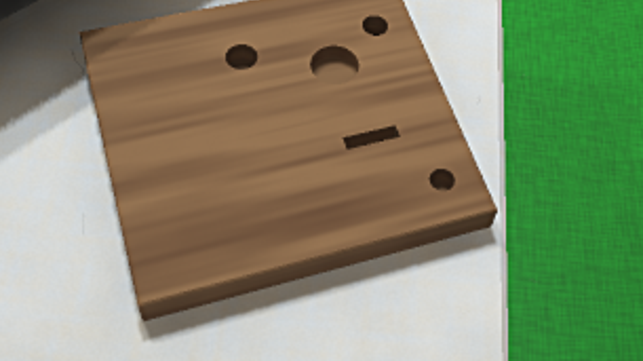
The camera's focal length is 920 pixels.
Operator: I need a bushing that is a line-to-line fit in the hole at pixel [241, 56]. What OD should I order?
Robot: approximately 0.9 cm
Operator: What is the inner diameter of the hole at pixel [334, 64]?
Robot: approximately 1.4 cm
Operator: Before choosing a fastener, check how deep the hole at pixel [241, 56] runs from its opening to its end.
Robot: approximately 0.7 cm
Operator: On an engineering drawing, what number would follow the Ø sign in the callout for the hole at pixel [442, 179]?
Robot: approximately 0.7 cm
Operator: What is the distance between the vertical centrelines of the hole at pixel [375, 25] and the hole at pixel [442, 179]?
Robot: approximately 5.5 cm
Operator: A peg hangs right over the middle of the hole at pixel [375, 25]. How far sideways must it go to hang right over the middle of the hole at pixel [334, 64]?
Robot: approximately 1.9 cm
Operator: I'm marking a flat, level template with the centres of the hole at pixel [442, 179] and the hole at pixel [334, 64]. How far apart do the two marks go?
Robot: approximately 4.7 cm
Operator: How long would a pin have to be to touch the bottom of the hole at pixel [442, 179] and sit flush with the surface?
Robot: approximately 0.6 cm
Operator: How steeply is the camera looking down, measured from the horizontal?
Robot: approximately 59 deg
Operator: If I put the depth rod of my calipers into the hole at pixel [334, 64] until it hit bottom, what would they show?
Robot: approximately 0.5 cm
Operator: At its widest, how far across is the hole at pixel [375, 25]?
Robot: approximately 0.8 cm
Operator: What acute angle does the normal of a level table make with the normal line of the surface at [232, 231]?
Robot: approximately 0 deg
